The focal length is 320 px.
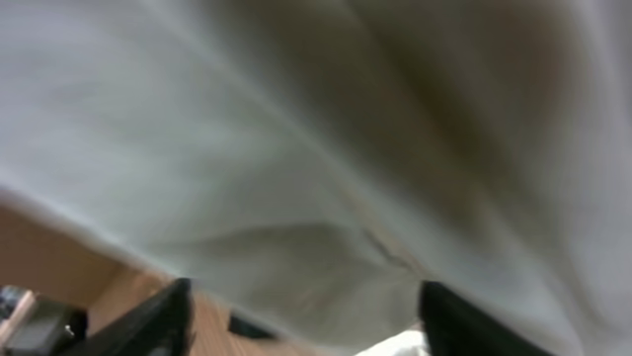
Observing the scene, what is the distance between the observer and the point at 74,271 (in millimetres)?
670

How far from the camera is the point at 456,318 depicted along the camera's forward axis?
0.073 m

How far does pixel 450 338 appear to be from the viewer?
0.078 metres

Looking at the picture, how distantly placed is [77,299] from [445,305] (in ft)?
2.805

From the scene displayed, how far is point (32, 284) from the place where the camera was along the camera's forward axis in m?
0.630

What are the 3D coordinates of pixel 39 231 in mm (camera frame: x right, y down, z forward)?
(-528, 105, 611)

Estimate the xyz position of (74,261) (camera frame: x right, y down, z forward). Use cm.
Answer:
(-50.0, 17.7, 66.5)

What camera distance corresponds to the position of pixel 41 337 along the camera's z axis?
1795 millimetres

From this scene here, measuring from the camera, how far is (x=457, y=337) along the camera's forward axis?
0.245ft

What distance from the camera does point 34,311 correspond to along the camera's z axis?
1.728 metres

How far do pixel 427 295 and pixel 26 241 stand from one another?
77.7cm

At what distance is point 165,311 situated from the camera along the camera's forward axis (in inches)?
2.99

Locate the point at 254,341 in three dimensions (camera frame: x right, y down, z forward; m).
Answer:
(-0.067, 0.188, 0.366)

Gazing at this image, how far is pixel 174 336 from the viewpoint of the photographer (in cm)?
8.3
